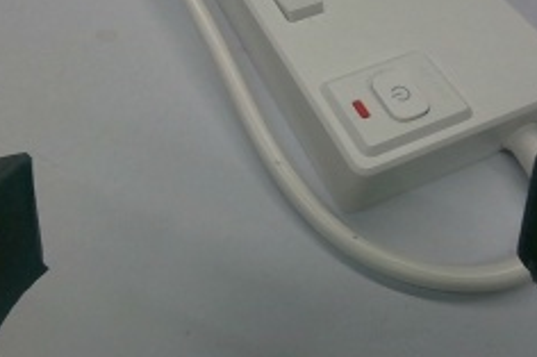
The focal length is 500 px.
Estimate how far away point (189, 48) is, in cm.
20.0
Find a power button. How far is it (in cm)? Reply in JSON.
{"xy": [397, 92], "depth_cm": 15.1}
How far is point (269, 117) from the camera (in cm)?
18.0
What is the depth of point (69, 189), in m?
0.166
